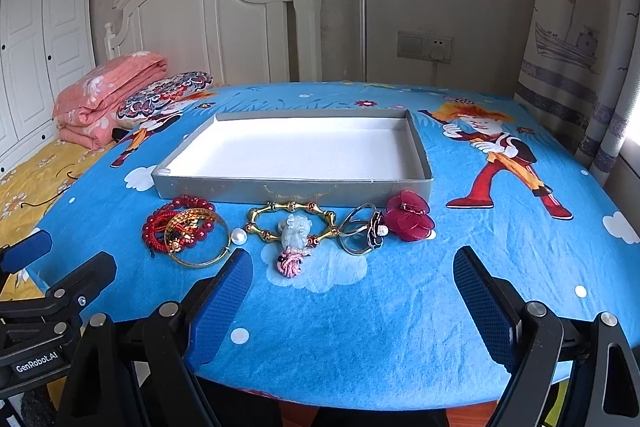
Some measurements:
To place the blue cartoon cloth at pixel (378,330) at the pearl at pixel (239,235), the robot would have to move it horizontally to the left in the image.
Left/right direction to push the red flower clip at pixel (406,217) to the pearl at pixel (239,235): left.
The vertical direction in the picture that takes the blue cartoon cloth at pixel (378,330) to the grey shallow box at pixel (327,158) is up.
